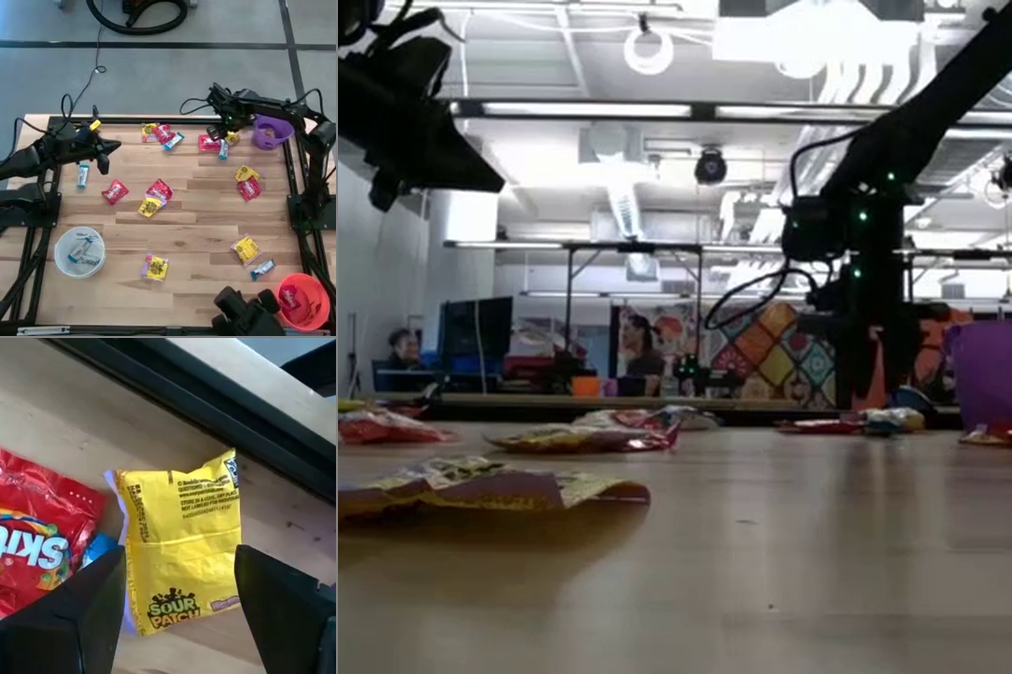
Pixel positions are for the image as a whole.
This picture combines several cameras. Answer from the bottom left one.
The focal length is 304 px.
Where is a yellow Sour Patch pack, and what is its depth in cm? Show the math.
Location: (180, 539)
Edges: (170, 470), (188, 619)
Size in pixels = sqrt((188 - 170)^2 + (619 - 470)^2) = 150 px
Real size: about 6.7 cm
Distance = focal length * real size / size in pixels = 304 * 6.7 / 150 = 13.6 cm
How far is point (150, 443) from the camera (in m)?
0.140
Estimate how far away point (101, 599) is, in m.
0.072
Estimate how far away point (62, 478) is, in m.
0.132
